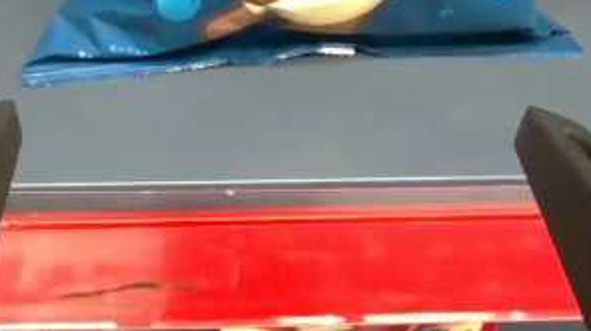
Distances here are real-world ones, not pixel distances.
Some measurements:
(1) Let me check the distance from the spot at (380,30) to the spot at (332,300).
Solution: Roughly 9.5 centimeters.
(2) Is the spot at (296,298) at less than 50 centimeters from the camera? Answer yes or no.
Solution: yes
(3) checking depth order, the spot at (556,6) or the spot at (380,30) nearer the camera?
Solution: The spot at (380,30) sits closer.
(4) depth check: the spot at (128,286) beyond the spot at (278,84)? Answer yes or no.
Solution: no
(5) The spot at (296,298) is how far from the spot at (556,6)?
Solution: ~16.8 centimeters
(6) At what distance from the camera does the spot at (412,200) appear?
Solution: 20.3 centimeters.
